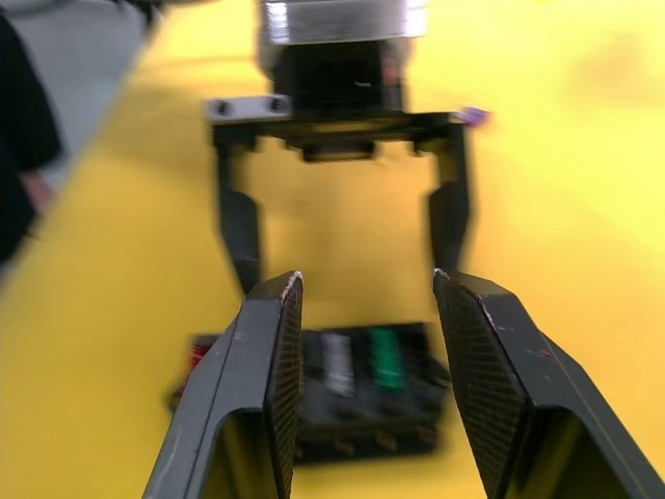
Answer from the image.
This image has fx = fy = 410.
For this image, determine the depth of the green fuse.
Around 13.8 cm.
How big is the green fuse along its longest side?
Around 2.1 cm.
